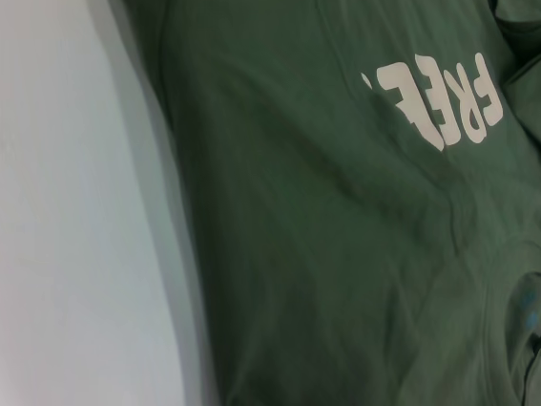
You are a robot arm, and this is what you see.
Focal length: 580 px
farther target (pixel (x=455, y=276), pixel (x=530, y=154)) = Pixel (x=530, y=154).
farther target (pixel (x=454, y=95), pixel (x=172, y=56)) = Pixel (x=454, y=95).
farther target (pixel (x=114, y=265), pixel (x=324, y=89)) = Pixel (x=324, y=89).
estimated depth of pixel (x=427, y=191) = 0.26m.
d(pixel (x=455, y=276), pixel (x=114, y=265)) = 0.18m.
